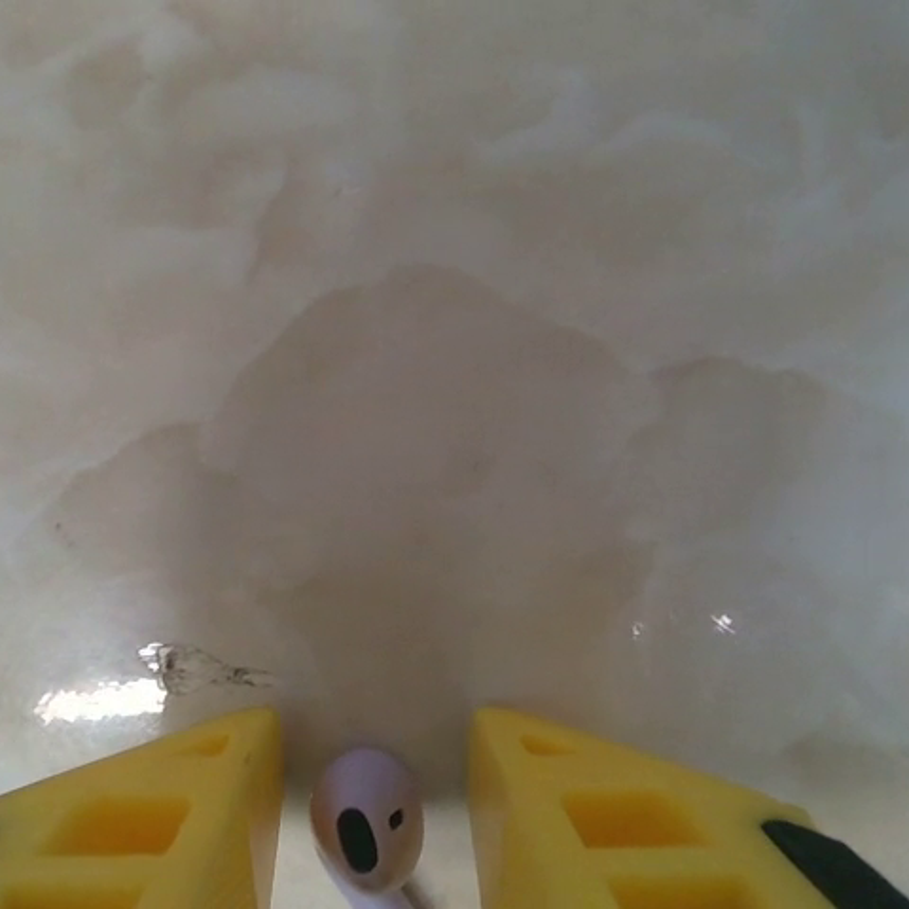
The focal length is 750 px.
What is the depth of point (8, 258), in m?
0.082
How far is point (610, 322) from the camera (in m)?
0.080
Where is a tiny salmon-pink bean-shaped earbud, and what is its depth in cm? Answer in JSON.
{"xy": [364, 809], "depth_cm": 8.3}
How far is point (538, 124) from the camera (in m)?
0.076
